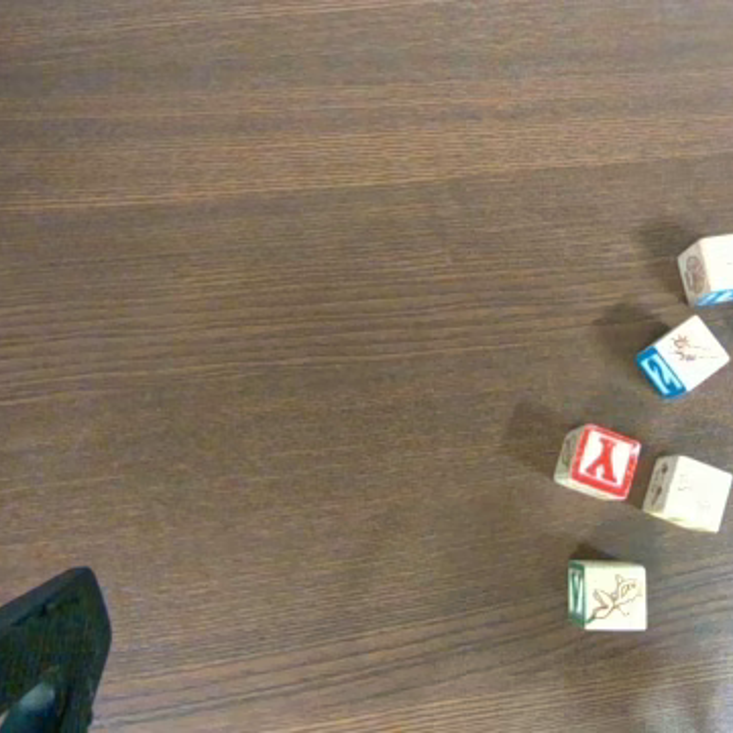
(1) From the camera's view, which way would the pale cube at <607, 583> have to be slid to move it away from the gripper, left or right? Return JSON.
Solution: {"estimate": "right"}
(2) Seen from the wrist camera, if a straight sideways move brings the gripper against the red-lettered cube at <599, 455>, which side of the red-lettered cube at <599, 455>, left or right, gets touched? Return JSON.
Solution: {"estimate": "left"}
